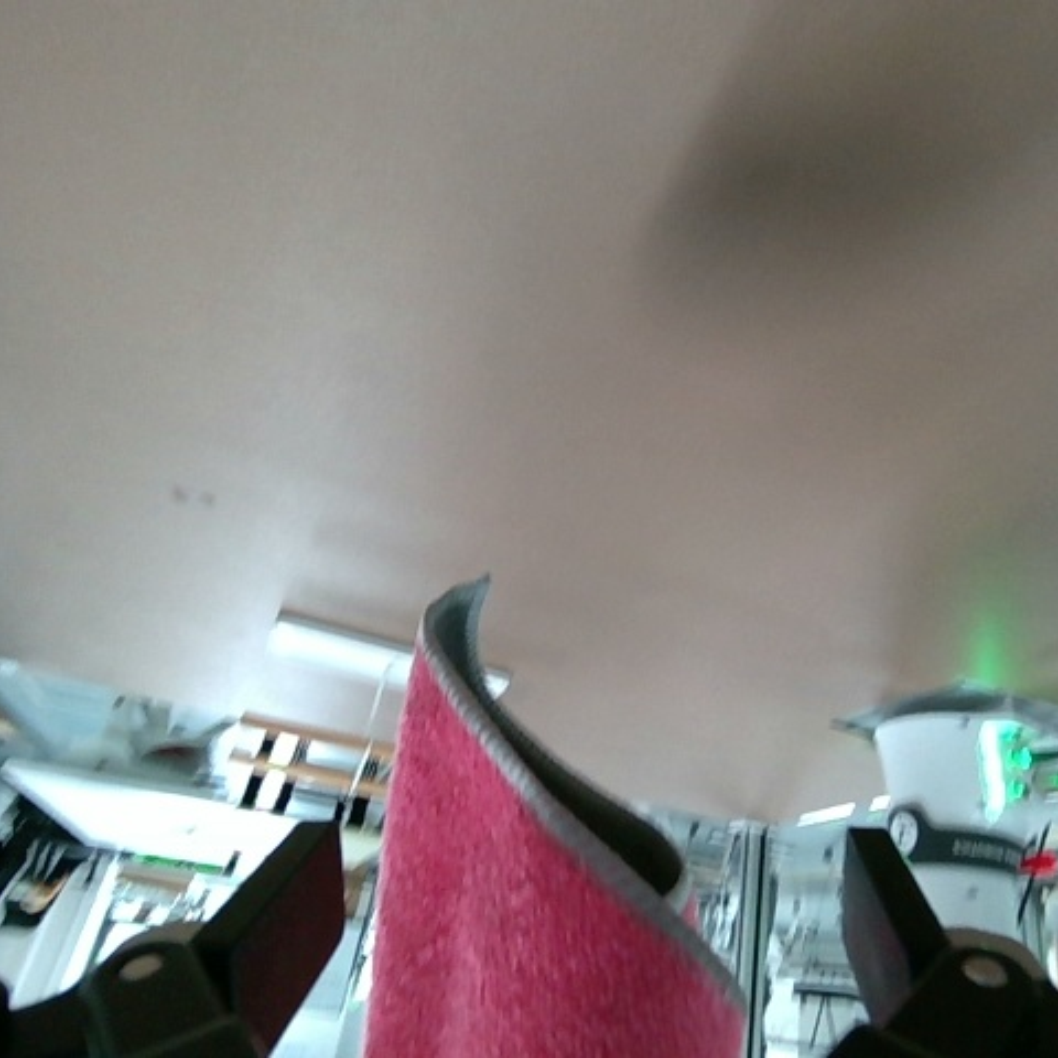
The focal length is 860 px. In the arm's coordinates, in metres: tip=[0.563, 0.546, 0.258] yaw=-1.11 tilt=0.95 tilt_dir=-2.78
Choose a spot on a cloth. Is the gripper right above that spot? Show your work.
Cloth: at (499, 924)
Spot straight below the gripper: (601, 842)
Gap right in the picture ≈ -0.020 m
Gap up in the picture ≈ -0.015 m
Picture right, in the arm's axes = (cos(yaw), sin(yaw)) = (cos(-1.11), sin(-1.11)) = (0.445, -0.896)
Picture up, in the arm's axes = (-sin(yaw), cos(yaw)) = (0.896, 0.445)
Move = gap right * picture right + gap up * picture up = -0.020 * (0.445, -0.896) + (-0.015) * (0.896, 0.445) = (-0.022, 0.011) m
Goal = tip + move = (0.563, 0.546) + (-0.022, 0.011) = (0.541, 0.557) m
Distance to move = sqrt((-0.022)^2 + 0.011^2) = 0.025 m
Lined up (within 0.02 m)? 0.025 >= 0.02, so no
